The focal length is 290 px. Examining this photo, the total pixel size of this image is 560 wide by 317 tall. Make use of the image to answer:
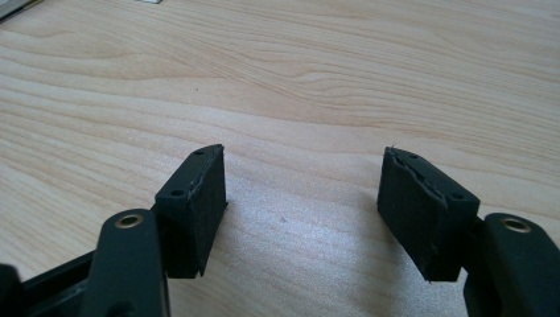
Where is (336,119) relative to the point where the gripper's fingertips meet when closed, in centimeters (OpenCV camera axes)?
(1.8, -2.5, 2.2)

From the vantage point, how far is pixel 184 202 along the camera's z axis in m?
0.063

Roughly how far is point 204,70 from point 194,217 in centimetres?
11.0

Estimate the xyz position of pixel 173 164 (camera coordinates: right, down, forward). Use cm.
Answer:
(-4.3, 0.3, 11.7)

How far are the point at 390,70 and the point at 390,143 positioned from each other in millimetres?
53

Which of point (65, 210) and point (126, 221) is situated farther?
point (65, 210)

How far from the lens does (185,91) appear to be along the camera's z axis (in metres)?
0.144

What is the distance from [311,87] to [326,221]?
0.240 ft

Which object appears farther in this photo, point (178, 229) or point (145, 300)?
point (178, 229)

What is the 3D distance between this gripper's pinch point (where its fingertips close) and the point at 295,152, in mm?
14

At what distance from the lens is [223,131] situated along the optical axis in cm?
12.9

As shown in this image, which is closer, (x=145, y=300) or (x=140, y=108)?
(x=145, y=300)

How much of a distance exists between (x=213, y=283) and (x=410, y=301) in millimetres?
62

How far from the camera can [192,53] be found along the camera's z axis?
6.44 inches

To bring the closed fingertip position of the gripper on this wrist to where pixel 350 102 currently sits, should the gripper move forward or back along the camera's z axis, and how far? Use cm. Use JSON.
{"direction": "forward", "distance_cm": 2.9}

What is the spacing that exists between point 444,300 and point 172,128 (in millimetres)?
122

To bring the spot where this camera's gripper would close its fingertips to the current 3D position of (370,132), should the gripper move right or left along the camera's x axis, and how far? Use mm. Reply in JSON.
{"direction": "right", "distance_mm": 32}

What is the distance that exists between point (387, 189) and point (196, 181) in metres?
0.058

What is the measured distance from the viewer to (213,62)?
15.9 cm

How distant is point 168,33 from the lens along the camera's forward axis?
0.576ft

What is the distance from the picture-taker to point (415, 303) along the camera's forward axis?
88 millimetres

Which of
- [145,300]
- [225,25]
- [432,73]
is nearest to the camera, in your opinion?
[145,300]

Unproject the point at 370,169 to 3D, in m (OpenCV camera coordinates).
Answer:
(0.037, 0.005, 0.118)

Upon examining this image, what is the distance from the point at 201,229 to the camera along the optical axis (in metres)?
0.069

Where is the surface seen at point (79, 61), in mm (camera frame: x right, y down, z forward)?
(-110, -53, 157)

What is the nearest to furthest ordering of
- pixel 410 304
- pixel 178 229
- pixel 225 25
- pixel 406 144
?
1. pixel 178 229
2. pixel 410 304
3. pixel 406 144
4. pixel 225 25

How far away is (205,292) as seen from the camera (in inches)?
3.50
